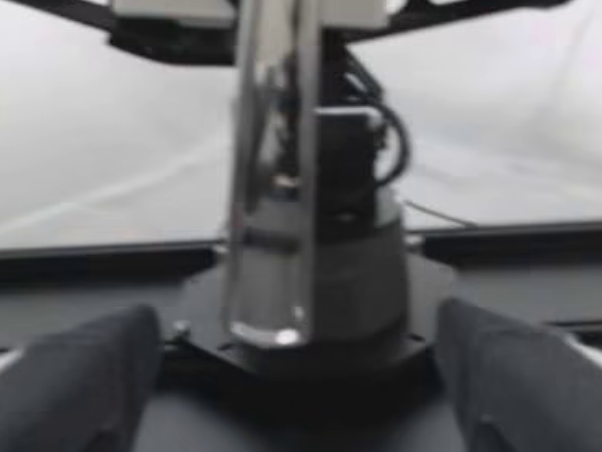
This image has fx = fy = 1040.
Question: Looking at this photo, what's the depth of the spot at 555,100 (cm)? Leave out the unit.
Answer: 91.8

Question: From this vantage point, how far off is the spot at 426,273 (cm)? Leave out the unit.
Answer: 75.5

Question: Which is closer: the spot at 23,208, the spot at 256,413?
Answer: spot at 256,413

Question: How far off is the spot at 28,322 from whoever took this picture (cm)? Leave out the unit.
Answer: 78.3

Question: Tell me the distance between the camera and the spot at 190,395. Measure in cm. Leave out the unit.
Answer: 67.5

